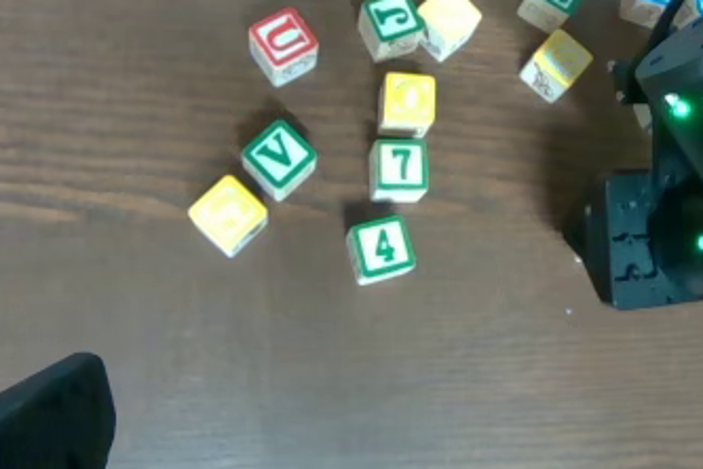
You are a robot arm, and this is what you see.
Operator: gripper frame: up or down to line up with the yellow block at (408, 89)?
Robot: Down.
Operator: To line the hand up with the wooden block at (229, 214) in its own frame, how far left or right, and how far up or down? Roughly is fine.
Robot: Left: 11 centimeters, then down: 12 centimeters.
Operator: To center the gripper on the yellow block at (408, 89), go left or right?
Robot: Left.
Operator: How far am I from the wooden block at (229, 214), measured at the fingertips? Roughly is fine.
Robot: Around 29 centimeters.
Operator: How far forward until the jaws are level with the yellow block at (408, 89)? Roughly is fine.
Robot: Around 31 centimeters.
